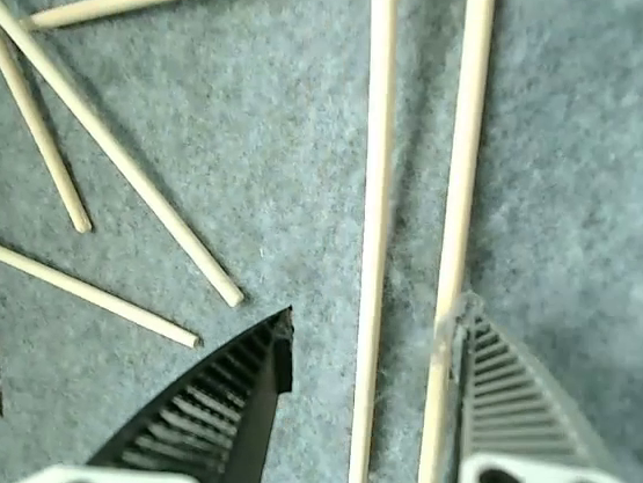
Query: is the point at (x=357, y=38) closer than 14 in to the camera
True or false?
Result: true
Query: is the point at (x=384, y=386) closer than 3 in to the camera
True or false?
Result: false
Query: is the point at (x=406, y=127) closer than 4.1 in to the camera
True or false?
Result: false
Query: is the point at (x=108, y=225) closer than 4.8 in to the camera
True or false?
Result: false
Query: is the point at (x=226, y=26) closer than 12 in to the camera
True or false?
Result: true
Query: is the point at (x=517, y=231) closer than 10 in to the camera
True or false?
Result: true
